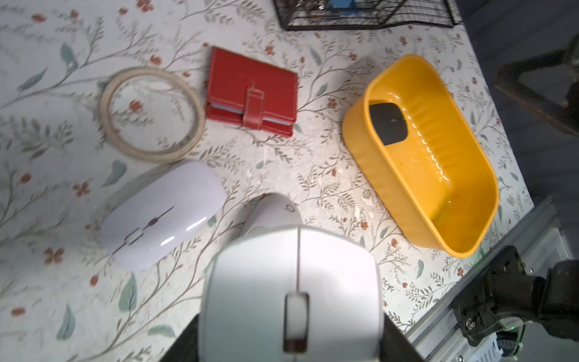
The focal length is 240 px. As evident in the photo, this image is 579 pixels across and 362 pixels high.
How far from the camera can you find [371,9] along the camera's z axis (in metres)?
0.40

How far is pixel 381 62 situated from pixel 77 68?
39.8 cm

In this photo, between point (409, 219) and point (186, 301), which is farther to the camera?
point (409, 219)

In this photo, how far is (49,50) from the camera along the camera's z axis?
21.8 cm

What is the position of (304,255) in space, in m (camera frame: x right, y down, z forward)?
(0.004, 0.020, 0.069)

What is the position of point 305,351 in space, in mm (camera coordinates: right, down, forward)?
(4, 45, 66)

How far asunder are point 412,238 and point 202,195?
0.928 feet

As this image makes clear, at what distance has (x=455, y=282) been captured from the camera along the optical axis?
1.241 feet

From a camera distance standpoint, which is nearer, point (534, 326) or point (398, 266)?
point (398, 266)

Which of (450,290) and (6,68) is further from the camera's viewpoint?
(450,290)

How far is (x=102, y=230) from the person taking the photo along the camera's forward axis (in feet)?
0.65

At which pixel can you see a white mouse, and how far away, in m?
[292,299], 0.067 m

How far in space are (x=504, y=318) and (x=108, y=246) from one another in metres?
0.53

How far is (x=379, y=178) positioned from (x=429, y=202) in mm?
132

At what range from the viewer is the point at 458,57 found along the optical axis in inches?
19.36

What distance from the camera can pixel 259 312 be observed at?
6.6 centimetres

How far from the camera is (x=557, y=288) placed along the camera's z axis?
302 mm

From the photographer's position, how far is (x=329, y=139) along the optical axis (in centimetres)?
32.8
